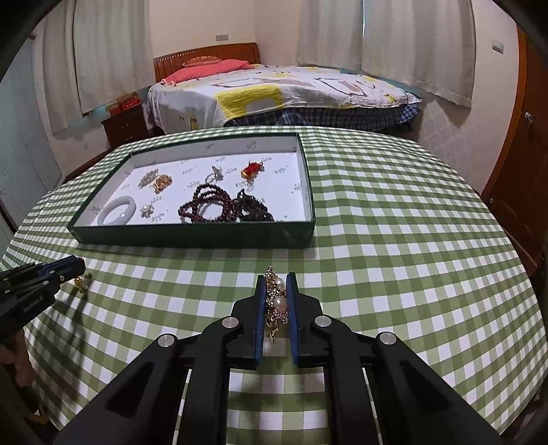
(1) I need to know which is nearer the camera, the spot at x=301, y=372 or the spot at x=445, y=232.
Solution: spot at x=301, y=372
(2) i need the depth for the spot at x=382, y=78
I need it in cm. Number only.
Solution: 116.1
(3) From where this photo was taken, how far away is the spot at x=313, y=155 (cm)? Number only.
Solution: 33.6
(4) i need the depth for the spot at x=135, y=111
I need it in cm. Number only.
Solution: 150.8
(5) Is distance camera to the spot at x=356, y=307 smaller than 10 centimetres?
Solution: nope
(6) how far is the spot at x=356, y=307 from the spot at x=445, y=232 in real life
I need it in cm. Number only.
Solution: 17.0
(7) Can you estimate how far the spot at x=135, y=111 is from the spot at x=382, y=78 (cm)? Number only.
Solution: 226.7
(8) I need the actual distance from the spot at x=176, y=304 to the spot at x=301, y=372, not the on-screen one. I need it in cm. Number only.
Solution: 11.6
